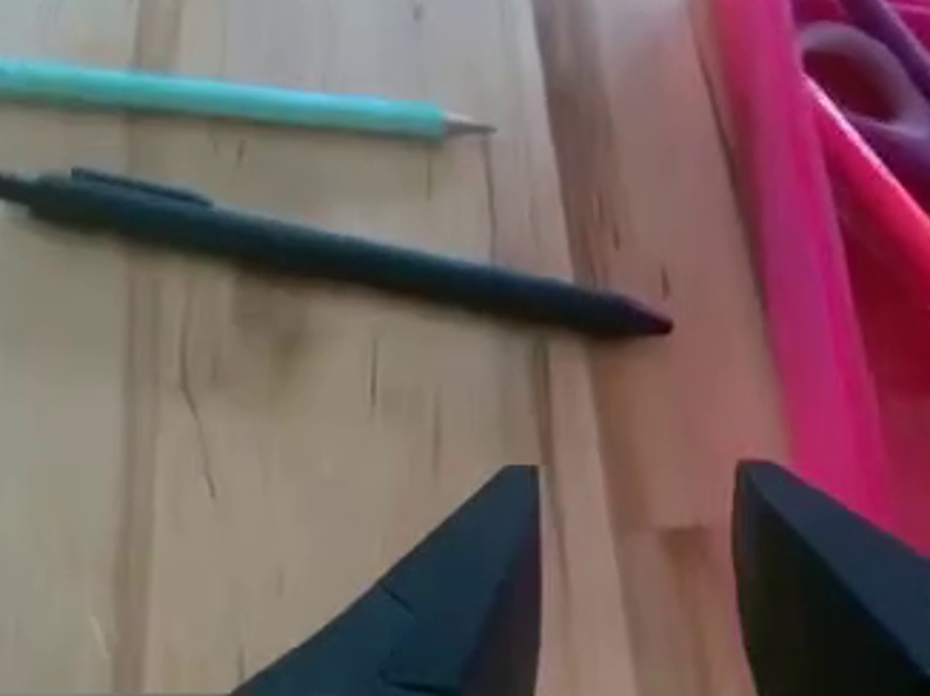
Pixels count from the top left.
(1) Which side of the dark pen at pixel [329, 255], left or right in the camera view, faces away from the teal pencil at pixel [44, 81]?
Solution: right
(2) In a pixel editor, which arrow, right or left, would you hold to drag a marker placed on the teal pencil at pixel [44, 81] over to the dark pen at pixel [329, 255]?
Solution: right
